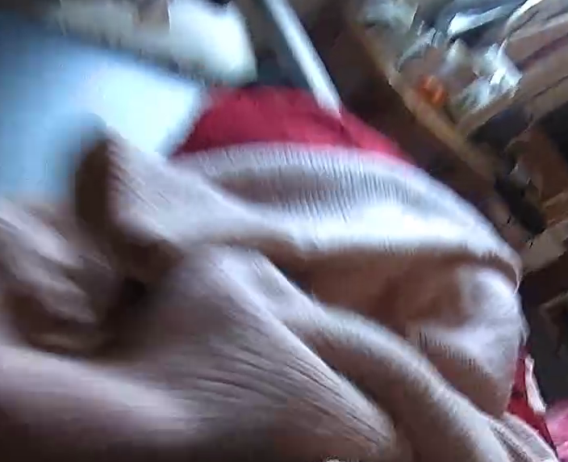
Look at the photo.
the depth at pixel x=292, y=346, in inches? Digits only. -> 5.4
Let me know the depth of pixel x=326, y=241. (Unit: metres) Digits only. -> 0.197
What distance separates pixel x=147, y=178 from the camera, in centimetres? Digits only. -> 17.9
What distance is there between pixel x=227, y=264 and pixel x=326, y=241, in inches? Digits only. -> 2.1
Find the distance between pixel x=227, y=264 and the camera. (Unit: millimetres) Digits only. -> 156
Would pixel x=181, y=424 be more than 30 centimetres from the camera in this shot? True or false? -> false
